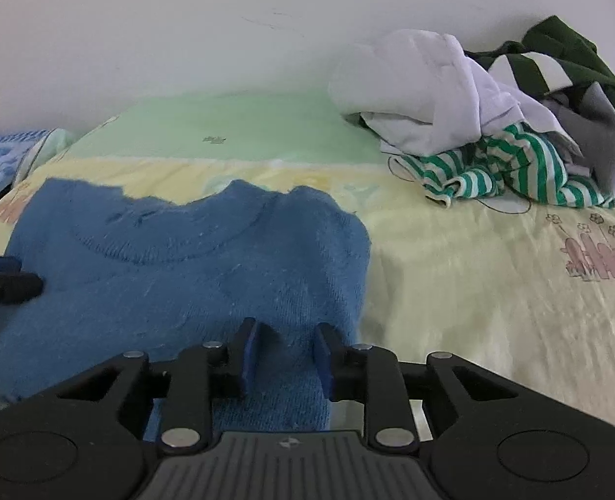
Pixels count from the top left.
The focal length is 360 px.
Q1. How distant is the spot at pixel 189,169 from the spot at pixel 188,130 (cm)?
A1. The spot at pixel 188,130 and the spot at pixel 189,169 are 12.4 centimetres apart.

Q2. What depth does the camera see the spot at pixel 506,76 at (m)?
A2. From the lens, the spot at pixel 506,76 is about 0.323 metres away.

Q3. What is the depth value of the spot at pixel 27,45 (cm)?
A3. Relative to the camera, the spot at pixel 27,45 sits at a depth of 52.8 centimetres.

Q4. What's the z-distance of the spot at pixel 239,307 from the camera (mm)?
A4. Looking through the camera, the spot at pixel 239,307 is about 135 millimetres away.

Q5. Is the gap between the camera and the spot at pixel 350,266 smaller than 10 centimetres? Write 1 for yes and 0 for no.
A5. 0

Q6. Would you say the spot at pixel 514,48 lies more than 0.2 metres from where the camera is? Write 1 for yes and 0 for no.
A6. 1

